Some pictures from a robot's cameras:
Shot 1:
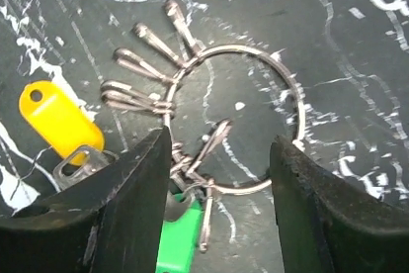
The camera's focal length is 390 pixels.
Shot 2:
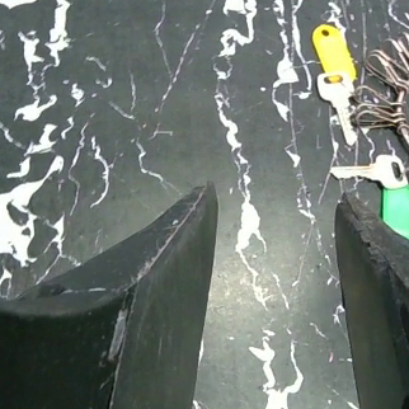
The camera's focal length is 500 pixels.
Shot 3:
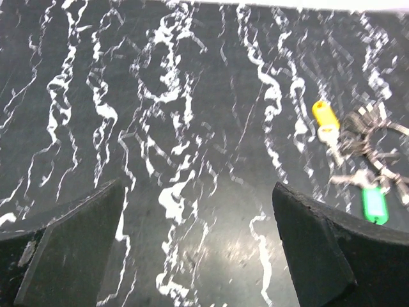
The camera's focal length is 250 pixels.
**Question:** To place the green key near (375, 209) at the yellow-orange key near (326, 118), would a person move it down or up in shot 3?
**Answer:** Up

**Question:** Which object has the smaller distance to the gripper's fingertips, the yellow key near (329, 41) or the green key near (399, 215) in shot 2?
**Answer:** The green key

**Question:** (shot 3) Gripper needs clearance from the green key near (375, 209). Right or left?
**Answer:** Left

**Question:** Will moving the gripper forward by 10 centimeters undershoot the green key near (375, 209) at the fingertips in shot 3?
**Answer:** No

